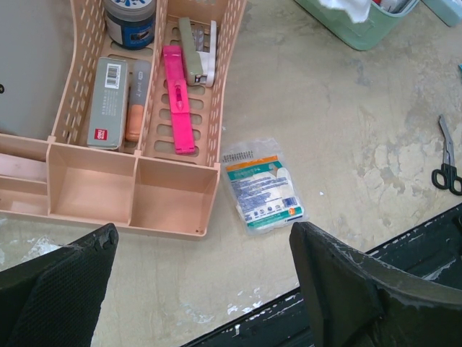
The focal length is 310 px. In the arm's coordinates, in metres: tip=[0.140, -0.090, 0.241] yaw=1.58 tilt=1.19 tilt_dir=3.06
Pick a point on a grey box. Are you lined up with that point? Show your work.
Grey box: at (110, 94)
Going straight down, the gripper lands at: (175, 265)
Error right in the image ≈ -0.086 m
Error up in the image ≈ 0.177 m
Image right, in the arm's axes = (cos(yaw), sin(yaw)) = (cos(1.58), sin(1.58)) = (-0.009, 1.000)
Image up, in the arm's axes = (-sin(yaw), cos(yaw)) = (-1.000, -0.009)
Move = error right × image right + error up × image up = -0.086 × (-0.009, 1.000) + 0.177 × (-1.000, -0.009) = (-0.176, -0.088) m
New position = tip + move = (0.140, -0.090) + (-0.176, -0.088) = (-0.036, -0.178) m
Distance to move = √((-0.176)² + (-0.088)²) = 0.197 m
Lined up (within 0.02 m)? 0.197 ≥ 0.02, so no
